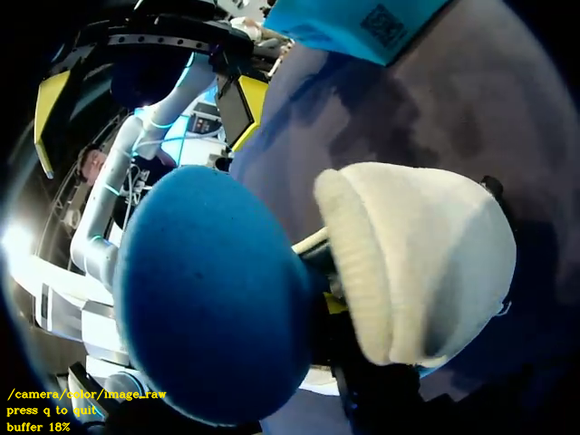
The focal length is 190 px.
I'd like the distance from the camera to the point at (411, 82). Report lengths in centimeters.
12.6
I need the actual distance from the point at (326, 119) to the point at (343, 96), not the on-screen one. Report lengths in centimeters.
4.3
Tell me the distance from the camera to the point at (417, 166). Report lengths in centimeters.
12.7
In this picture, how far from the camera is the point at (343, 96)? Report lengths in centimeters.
21.3
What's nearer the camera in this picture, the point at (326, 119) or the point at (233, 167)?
point at (326, 119)
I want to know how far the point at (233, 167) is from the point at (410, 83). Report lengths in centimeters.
85.0
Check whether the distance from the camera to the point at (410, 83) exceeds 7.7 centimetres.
Yes.
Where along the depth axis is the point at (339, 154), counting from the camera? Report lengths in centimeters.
21.1
